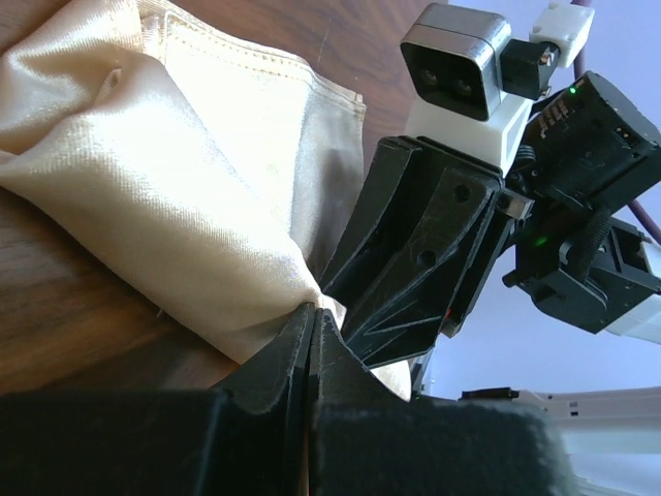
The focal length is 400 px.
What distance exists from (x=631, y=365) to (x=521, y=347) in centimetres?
17.7

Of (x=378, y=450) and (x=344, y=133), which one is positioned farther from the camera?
(x=344, y=133)

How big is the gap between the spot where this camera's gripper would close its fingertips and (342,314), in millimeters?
42

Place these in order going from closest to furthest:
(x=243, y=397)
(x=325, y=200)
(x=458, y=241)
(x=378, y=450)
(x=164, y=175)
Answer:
(x=378, y=450), (x=243, y=397), (x=164, y=175), (x=458, y=241), (x=325, y=200)

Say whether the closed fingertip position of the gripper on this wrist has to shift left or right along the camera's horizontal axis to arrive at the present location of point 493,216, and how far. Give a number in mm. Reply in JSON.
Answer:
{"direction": "right", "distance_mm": 84}

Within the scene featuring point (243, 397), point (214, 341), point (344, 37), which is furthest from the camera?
point (344, 37)

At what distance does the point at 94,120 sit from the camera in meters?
0.086

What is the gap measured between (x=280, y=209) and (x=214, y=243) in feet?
0.224

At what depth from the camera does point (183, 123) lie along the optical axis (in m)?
0.112

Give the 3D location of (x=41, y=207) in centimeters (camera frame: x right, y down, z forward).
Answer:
(-6.3, -0.9, 8.5)

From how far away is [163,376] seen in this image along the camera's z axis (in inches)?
4.95

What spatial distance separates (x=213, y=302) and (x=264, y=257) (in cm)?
2.1

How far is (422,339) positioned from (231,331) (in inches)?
4.37

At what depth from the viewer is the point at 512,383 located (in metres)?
0.773

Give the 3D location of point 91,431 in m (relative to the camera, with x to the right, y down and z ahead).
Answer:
(-0.019, 0.014, 0.031)

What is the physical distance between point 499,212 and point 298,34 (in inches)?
5.00

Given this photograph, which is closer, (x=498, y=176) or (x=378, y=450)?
(x=378, y=450)

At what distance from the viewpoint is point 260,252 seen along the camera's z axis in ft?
0.414

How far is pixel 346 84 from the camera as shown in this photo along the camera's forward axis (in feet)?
0.830

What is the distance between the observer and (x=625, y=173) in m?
0.224

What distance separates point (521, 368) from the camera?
30.02 inches

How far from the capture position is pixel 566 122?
217 millimetres

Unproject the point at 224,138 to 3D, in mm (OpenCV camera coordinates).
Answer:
(-40, -40, 142)

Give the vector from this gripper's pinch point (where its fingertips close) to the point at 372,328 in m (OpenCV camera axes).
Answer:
(0.025, 0.011, 0.040)

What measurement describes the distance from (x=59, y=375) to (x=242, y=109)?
0.104 m

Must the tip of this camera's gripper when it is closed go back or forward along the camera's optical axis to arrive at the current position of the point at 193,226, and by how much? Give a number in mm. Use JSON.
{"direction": "back", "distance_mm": 41}
